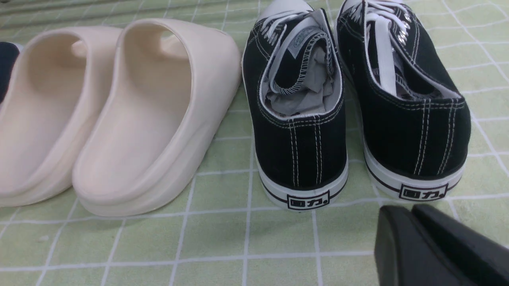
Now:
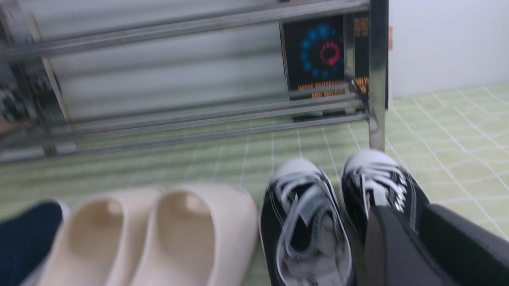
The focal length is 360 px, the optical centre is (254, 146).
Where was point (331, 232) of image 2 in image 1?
[322, 66]
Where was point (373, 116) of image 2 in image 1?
out of view
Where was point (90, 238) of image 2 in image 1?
[53, 79]
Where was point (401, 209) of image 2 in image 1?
[403, 42]
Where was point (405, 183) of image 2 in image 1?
[409, 20]
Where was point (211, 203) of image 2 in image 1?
[185, 35]
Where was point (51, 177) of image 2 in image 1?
[9, 24]
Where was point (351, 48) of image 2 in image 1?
out of view
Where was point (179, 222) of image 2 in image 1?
[152, 63]
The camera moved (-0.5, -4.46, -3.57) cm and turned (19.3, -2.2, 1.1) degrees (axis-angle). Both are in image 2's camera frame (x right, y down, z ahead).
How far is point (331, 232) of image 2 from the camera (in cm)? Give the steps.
Match in image 1: (322, 66)
Lens distortion: small
Without the rotation = (322, 66) rotated by (-19.3, 2.2, -1.1) degrees = (335, 187)
Parallax in y = 187 - 232 = -45 px
Pixels from centre = 187 - 146 = 41 px
Depth = (focal length * move down - pixels from centre * move ahead) / parallax = (360 * (-4.46) - 41 * (-3.57)) / (-45) = (-1605.6 - (-146.37)) / (-45) = -1459.23 / (-45) = 32.4 cm
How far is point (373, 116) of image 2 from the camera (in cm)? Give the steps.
Match in image 1: out of view, so can't triangulate
Depth ≈ 50.9 cm
